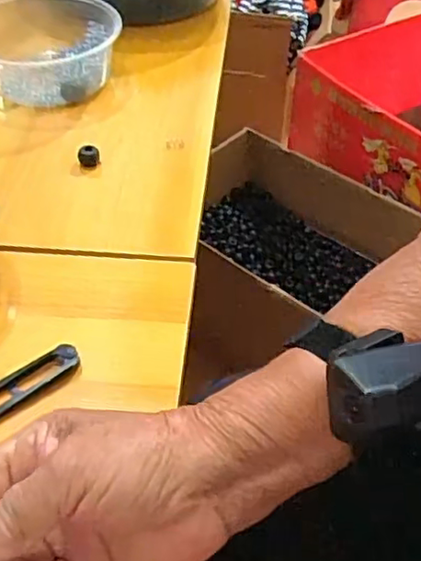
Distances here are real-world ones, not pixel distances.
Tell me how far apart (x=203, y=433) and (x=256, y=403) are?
0.03 meters

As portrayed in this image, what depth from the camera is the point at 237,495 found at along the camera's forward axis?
254mm

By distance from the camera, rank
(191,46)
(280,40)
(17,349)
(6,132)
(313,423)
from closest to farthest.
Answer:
(313,423) < (17,349) < (6,132) < (191,46) < (280,40)

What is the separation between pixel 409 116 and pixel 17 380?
3.337 ft

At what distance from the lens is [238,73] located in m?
1.21

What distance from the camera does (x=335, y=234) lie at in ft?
3.25

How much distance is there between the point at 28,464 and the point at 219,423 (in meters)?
0.08

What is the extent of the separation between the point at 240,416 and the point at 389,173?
2.278ft

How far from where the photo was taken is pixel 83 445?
0.25 meters

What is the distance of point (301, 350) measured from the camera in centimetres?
28.2

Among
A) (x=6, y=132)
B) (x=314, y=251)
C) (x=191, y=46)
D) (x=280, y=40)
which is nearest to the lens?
(x=6, y=132)

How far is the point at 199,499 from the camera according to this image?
247 mm

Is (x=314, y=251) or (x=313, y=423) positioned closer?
(x=313, y=423)

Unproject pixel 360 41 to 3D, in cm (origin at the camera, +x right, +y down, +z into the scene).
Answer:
(25.7, -40.9, 100.8)

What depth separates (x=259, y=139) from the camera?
0.98 m

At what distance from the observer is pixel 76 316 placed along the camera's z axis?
0.40 metres

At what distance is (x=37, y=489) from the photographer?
9.29 inches

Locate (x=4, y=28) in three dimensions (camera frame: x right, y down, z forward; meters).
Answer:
(-0.211, -0.260, 0.633)

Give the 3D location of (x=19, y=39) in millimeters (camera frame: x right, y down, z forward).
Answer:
(-197, -251, 638)

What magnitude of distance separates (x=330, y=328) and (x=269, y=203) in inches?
29.32

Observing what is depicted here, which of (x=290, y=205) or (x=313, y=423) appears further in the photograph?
(x=290, y=205)

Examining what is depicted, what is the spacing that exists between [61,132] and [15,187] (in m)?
0.07

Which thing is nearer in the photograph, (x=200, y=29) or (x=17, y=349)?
(x=17, y=349)
